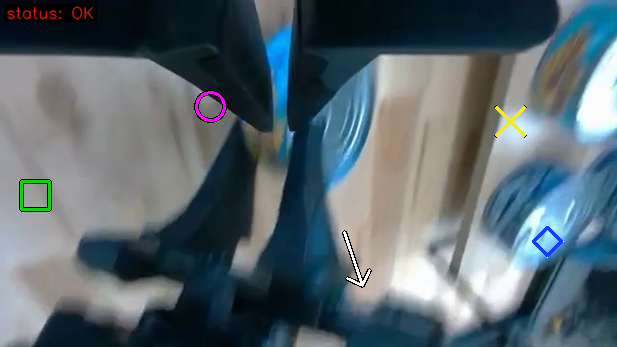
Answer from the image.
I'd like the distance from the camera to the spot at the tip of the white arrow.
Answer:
Close to 33.1 centimetres.
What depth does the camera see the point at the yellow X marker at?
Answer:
Somewhere near 22.0 centimetres.
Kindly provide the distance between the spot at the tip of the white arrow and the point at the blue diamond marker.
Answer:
I'd say 17.1 centimetres.
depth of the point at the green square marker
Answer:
The point at the green square marker sits about 18.6 centimetres away.
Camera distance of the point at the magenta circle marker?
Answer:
19.4 centimetres.
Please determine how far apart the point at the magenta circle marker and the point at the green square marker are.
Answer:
Roughly 11.7 centimetres in a straight line.
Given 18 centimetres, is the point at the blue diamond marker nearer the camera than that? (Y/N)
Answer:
N.
